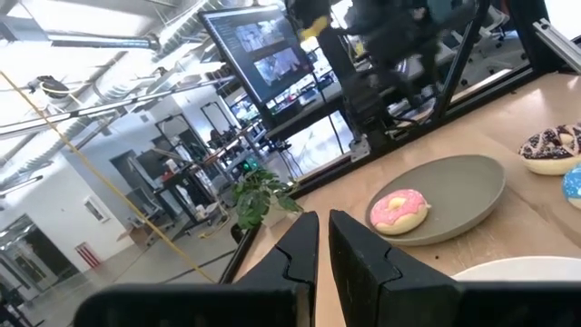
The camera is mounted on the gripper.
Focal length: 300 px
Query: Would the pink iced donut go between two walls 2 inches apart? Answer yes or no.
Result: no
